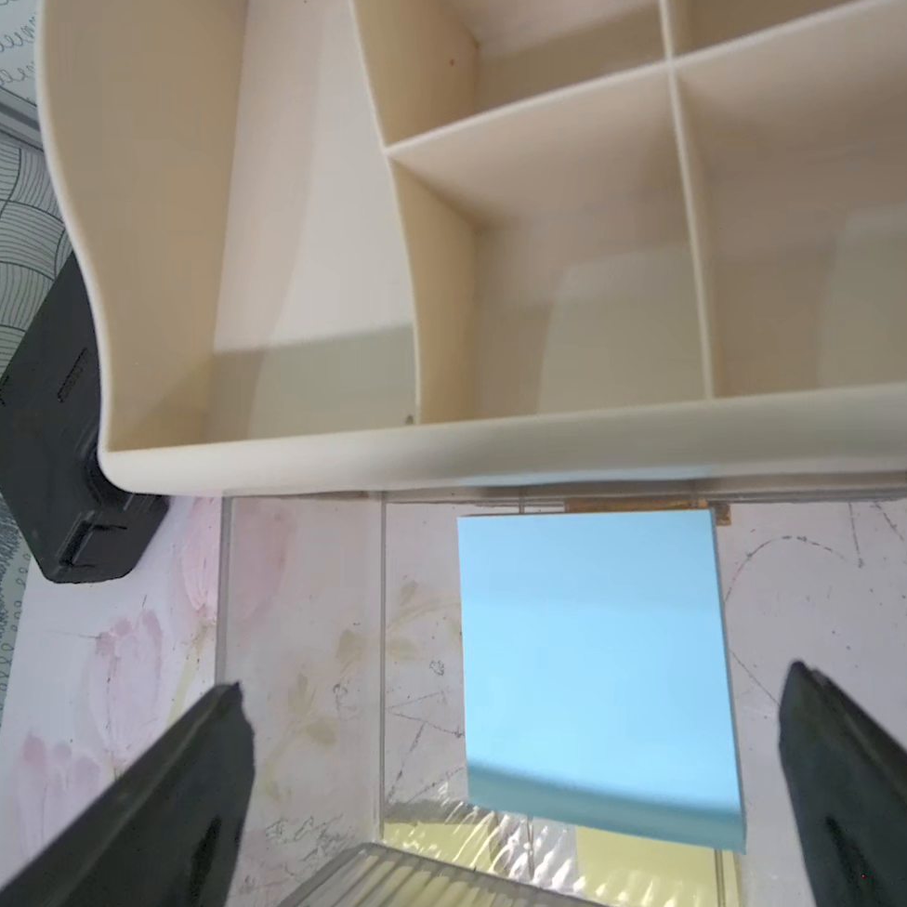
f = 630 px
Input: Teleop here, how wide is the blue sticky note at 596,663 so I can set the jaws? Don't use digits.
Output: Three inches.
